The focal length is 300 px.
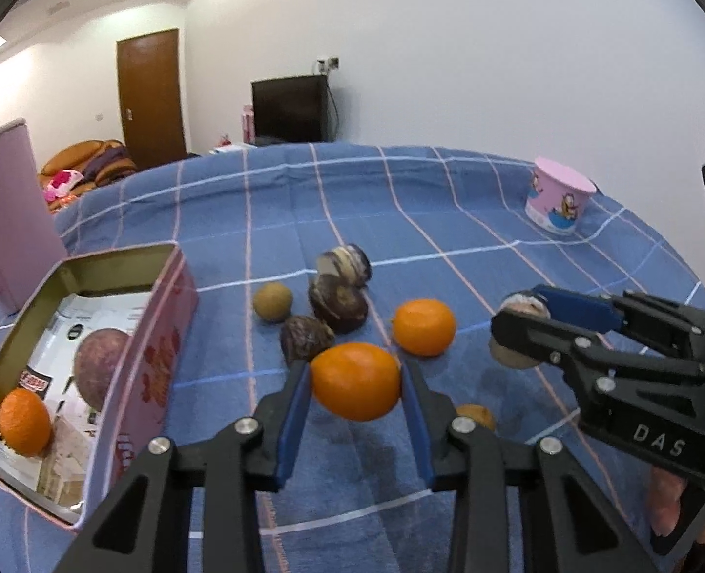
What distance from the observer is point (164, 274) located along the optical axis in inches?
6.44

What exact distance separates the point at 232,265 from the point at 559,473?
0.27m

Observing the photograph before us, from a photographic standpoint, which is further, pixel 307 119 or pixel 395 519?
pixel 307 119

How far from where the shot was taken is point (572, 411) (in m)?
0.14

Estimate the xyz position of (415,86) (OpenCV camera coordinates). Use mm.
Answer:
(277, -888, 1087)

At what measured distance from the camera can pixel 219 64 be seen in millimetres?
2146

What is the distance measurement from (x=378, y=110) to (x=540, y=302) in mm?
1456

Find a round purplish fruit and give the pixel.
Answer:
[101,366]

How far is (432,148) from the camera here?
0.40m

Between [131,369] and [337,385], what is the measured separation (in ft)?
0.34

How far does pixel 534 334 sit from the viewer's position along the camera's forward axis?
111 mm

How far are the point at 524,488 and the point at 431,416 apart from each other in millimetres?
38

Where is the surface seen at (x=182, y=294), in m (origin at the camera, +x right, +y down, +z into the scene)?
(-0.119, 0.005, 0.185)

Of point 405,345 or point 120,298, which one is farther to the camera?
point 120,298

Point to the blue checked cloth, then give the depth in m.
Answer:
[462, 214], 0.358 m

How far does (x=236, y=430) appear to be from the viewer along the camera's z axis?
2.89 inches

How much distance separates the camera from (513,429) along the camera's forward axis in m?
0.14

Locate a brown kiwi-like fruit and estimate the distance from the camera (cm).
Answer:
(272, 302), 19.2 cm

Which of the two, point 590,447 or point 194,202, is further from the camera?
point 194,202

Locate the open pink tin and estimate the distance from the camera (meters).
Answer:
(164,331), 0.154 meters

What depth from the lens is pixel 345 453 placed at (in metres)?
0.13
